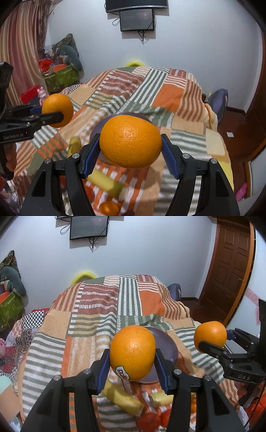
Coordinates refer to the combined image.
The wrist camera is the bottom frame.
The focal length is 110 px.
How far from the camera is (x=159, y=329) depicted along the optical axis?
383 millimetres

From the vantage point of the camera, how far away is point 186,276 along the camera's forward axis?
1564mm

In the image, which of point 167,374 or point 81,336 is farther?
point 81,336

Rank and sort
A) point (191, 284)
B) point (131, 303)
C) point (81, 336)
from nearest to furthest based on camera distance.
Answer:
point (81, 336), point (131, 303), point (191, 284)

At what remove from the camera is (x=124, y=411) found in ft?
0.560

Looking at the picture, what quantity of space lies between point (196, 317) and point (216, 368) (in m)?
1.607

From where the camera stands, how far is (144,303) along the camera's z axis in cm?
48.0

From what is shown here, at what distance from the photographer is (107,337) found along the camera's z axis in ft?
1.014

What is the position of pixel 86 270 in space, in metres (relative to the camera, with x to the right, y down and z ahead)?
(-0.537, -0.612, 1.025)

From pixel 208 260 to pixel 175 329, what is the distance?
2.098 meters

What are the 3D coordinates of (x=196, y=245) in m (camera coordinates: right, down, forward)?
(1.063, -1.316, 1.171)

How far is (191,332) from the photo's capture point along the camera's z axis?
1.242ft

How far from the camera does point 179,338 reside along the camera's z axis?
349 millimetres

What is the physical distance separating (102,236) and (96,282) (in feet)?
2.490

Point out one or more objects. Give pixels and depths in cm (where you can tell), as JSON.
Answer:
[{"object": "patchwork blanket", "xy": [98, 316], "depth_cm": 38.5}, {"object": "purple plate", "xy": [165, 344], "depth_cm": 32.1}, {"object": "wooden door", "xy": [231, 270]}, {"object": "large orange", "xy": [132, 352], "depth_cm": 9.2}]

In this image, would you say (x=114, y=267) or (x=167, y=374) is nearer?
(x=167, y=374)

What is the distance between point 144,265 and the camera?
122.7cm

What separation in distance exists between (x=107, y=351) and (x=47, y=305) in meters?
1.481
